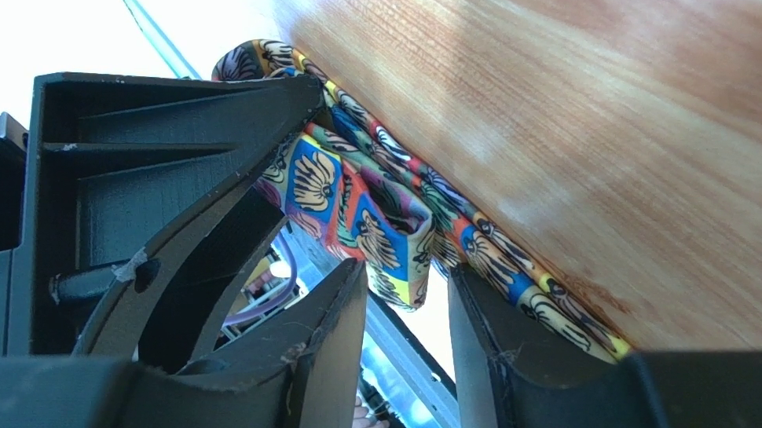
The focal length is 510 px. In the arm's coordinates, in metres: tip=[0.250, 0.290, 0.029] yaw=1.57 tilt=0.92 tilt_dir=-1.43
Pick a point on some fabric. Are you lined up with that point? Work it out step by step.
Fabric: pixel (355, 188)
Spot straight below the gripper: (404, 266)
Gap right in the image: about -0.022 m
Gap up in the image: about 0.015 m
Image right, in the arm's axes = (cos(yaw), sin(yaw)) = (cos(1.57), sin(1.57)) = (0.001, 1.000)
Image up, in the arm's axes = (-sin(yaw), cos(yaw)) = (-1.000, 0.001)
Move = gap right * image right + gap up * image up = -0.022 * (0.001, 1.000) + 0.015 * (-1.000, 0.001) = (-0.015, -0.022) m
New position = tip + move = (0.250, 0.290) + (-0.015, -0.022) = (0.235, 0.268) m
Length of the move = sqrt((-0.015)^2 + (-0.022)^2) = 0.027 m
Lined up (within 0.02 m)? 0.027 >= 0.02, so no
